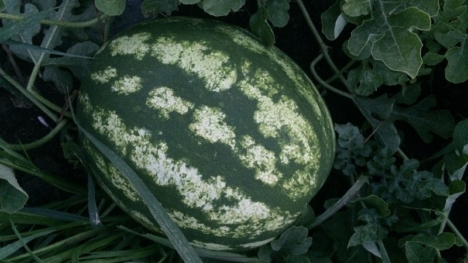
[request] How far should the jaws open to grab the green leaf at (x=392, y=37)? [meters]
[reply] approx. 0.08 metres
[request] Does the width of the watermelon exceed 0.6 metres? Return a boolean.
[reply] false
[request] How much is the width of the plant stem at (x=340, y=202)? [meters]
[reply] approx. 0.01 metres
